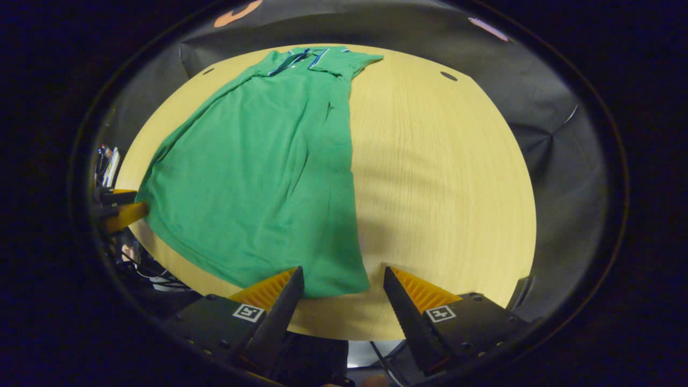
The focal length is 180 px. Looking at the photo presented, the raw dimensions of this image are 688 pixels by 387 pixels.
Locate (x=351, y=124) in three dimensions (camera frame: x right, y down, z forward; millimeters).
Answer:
(8, -102, 195)

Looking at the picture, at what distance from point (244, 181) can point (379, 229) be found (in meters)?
0.144

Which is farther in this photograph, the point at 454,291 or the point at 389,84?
the point at 389,84

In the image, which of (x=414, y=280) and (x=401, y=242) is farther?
(x=401, y=242)

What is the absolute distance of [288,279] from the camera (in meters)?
0.114

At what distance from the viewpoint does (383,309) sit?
0.125 m

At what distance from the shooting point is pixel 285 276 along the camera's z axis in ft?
0.388

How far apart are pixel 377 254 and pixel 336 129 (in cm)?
15.6

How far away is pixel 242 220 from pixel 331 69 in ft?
1.059

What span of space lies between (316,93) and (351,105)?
0.196 ft

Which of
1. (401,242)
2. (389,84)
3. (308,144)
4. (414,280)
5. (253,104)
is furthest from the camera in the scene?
(389,84)

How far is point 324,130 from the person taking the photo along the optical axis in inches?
7.18

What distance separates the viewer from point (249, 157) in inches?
6.47

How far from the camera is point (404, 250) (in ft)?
0.478

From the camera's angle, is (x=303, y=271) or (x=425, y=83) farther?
(x=425, y=83)

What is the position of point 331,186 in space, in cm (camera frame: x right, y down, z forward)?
(-1.3, -1.2, 16.0)

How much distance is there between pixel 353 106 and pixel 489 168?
0.740 feet

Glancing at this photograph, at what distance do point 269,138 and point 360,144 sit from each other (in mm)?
105

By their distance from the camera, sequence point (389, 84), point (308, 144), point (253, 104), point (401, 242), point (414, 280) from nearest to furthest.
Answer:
point (414, 280) → point (401, 242) → point (308, 144) → point (253, 104) → point (389, 84)

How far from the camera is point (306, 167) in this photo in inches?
6.45

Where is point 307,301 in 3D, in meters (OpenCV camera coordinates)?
(-0.033, 0.105, 0.126)

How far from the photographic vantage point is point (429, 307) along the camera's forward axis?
7.3 centimetres

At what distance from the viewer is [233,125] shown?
179 mm
